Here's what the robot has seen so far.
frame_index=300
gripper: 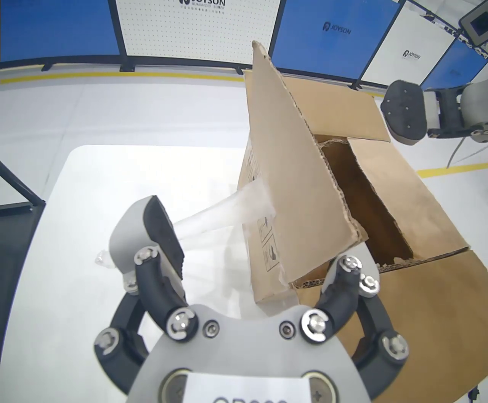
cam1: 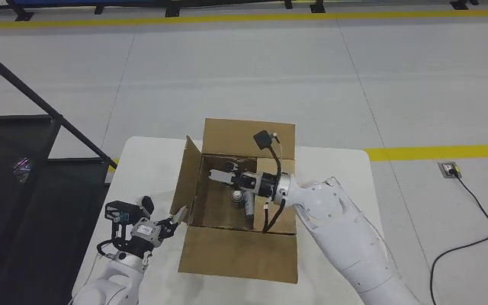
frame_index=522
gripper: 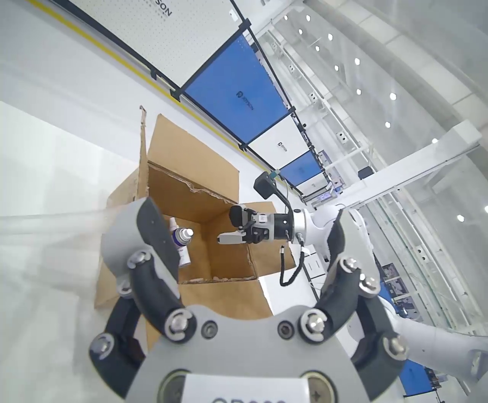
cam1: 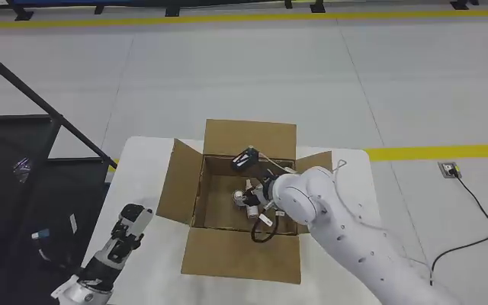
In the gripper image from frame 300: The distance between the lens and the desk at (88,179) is 0.37 m.
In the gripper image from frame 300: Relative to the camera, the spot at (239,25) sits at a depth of 1.62 m.
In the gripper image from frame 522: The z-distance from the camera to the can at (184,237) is 0.42 m.
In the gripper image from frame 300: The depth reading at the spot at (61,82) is 1.46 m.
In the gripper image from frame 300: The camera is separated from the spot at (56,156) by 1.07 m.
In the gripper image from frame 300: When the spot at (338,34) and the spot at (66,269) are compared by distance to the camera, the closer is the spot at (66,269).
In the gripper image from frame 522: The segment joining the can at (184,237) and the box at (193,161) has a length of 0.18 m.
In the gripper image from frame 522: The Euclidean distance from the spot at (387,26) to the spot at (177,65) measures 5.59 m.
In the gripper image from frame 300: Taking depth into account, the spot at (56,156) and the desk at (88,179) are 1.13 m apart.
